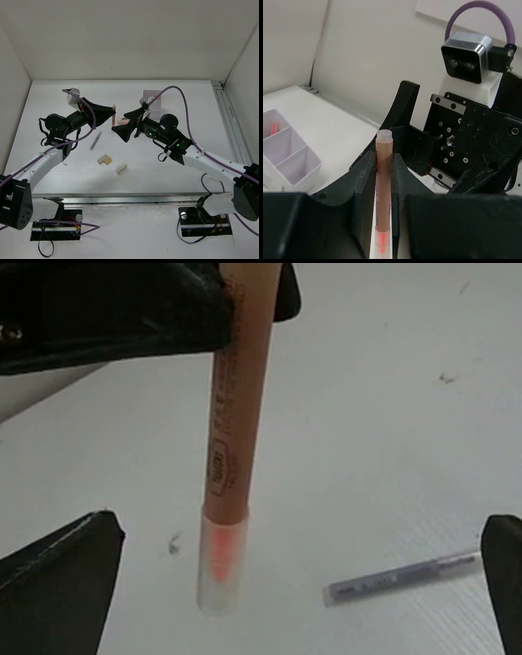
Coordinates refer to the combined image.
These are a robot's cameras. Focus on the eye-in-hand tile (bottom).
Question: does the tool need to go right to center on the grey pen located at (408, 576)
(yes/no)
Answer: yes

Question: Along the gripper's pointing direction, how far is the fingertip plane from the grey pen located at (408, 576) (millimeters)? Number only.
Answer: 135

